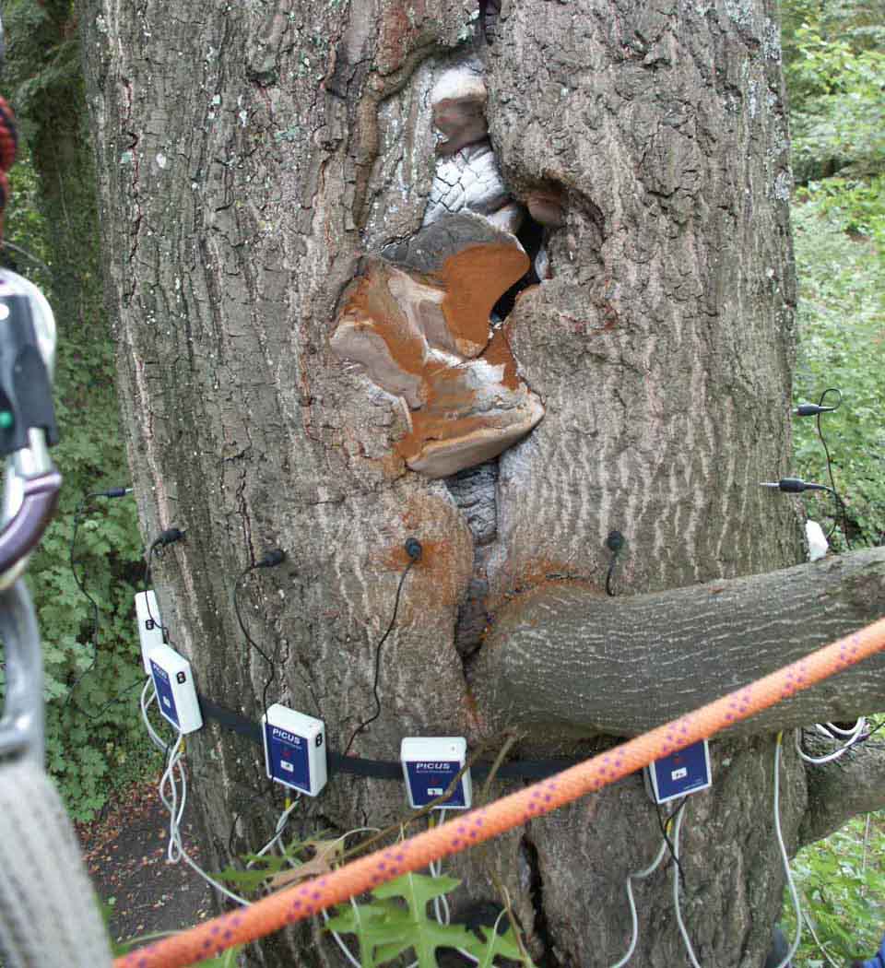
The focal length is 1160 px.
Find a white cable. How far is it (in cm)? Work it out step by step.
Location: (178, 814)
Edge pixels: (178, 733), (230, 899)
Size in pixels = √((230 − 178)² + (899 − 733)²) = 174 px
Real size ≈ 22.1 cm
Distance = focal length × real size / size in pixels = 1160 × 22.1 / 174 = 147.3 cm
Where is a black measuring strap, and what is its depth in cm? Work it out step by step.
Location: (386, 766)
Edge pixels: (204, 716), (572, 766)
Size in pixels = √((572 − 204)² + (766 − 716)²) = 371 px
Real size ≈ 41.0 cm
Distance = focal length × real size / size in pixels = 1160 × 41.0 / 371 = 128.2 cm
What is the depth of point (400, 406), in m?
1.236
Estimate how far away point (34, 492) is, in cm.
75.9
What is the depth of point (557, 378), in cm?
126.5
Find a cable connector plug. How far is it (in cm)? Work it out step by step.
Location: (794, 485)
Edge pixels: (759, 483), (831, 489)
Size in pixels = √((831 − 759)² + (489 − 483)²) = 72 px
Real size ≈ 7.9 cm
Distance = focal length × real size / size in pixels = 1160 × 7.9 / 72 = 127.3 cm
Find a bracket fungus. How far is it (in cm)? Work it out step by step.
Location: (447, 303)
Edge pixels: (439, 475), (462, 64)
Size in pixels = √((462 − 439)² + (475 − 64)²) = 412 px
Real size ≈ 44.6 cm
Distance = focal length × real size / size in pixels = 1160 × 44.6 / 412 = 125.6 cm
